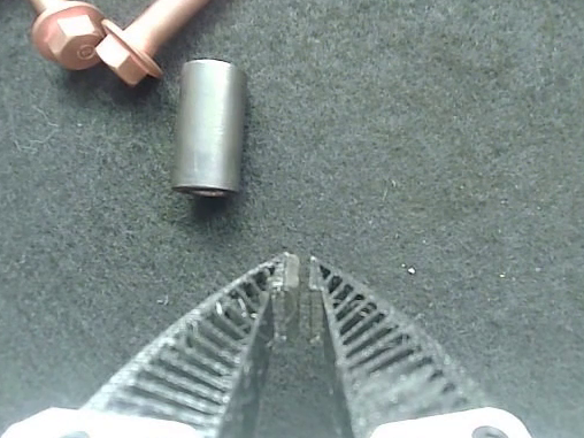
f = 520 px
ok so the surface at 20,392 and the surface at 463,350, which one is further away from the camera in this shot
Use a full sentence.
Between the surface at 463,350 and the surface at 20,392, the one that lies farther from the camera is the surface at 20,392.
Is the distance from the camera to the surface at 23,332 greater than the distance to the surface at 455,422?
yes
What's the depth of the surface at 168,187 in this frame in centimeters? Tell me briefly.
The surface at 168,187 is at a depth of 15.9cm.
